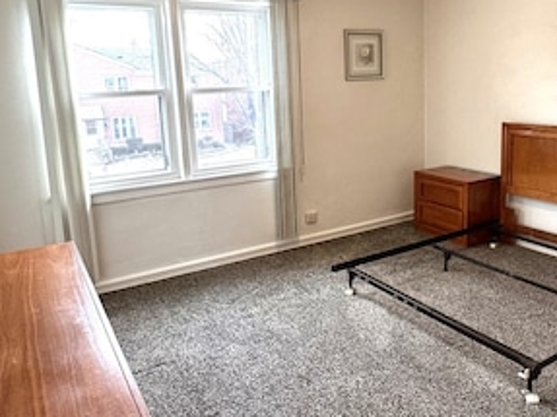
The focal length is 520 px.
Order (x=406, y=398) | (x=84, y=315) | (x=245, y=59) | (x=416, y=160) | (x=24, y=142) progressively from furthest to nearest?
(x=416, y=160)
(x=245, y=59)
(x=24, y=142)
(x=406, y=398)
(x=84, y=315)

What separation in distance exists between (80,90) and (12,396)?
250 centimetres

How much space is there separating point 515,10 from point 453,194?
1546 millimetres

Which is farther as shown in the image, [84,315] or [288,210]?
[288,210]

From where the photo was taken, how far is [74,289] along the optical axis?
205cm

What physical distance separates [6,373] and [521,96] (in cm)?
379

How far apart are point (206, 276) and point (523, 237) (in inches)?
95.5

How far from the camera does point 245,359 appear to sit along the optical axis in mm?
2785

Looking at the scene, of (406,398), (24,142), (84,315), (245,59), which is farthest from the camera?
(245,59)

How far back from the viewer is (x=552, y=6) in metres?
3.49

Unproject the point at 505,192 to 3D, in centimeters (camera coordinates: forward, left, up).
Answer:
(408, -189, 14)

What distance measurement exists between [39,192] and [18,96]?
0.62m

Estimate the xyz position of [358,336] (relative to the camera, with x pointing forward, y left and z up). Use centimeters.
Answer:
(290, -46, -69)

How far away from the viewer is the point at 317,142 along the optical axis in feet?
14.2

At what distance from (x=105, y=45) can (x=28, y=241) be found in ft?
4.46

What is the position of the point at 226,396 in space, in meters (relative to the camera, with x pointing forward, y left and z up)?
(2.50, 0.22, -0.84)

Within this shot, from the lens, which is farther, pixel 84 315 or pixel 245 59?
pixel 245 59

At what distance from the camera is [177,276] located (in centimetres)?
398

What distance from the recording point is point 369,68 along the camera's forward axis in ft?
14.5

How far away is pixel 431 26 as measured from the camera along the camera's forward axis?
4.53 meters

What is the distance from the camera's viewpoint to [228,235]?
13.6 ft

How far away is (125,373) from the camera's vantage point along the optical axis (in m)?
1.50
